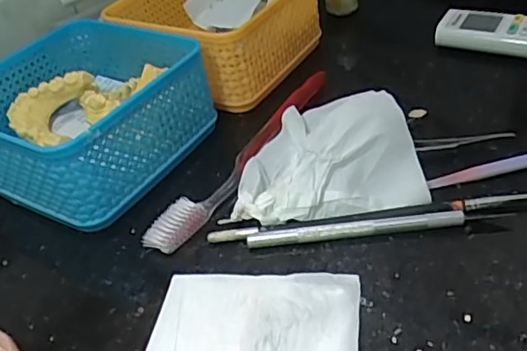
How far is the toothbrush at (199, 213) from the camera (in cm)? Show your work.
Edges: (144, 247), (325, 80)
True span across the view: about 15.7 cm
Span in pixels = sqrt((325 - 144)^2 + (247 - 80)^2) = 246 px
Focal length: about 570 px
Depth = focal length * true span / span in pixels = 570 * 15.7 / 246 = 36.4 cm
